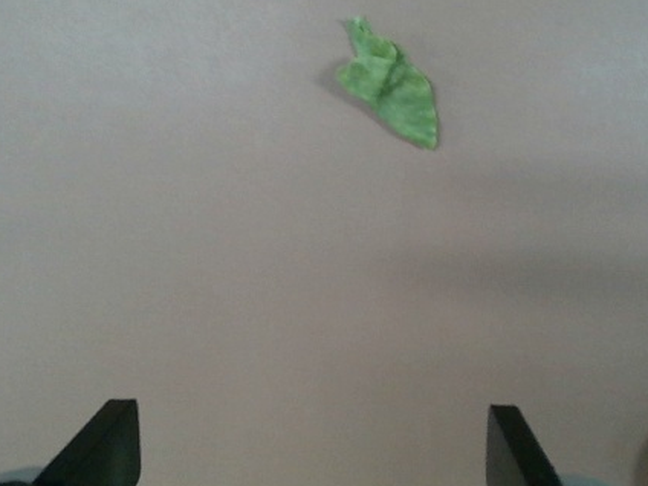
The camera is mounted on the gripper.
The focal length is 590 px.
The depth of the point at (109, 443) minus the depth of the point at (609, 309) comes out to -48 cm.
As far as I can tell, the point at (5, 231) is 63 cm from the camera.
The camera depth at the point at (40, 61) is 58 cm.
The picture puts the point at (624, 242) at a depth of 60 cm.
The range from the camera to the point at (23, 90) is 59 cm.
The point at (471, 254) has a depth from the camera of 61 cm.
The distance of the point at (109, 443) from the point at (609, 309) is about 60 cm.
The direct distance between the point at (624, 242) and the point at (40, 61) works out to 62 cm.
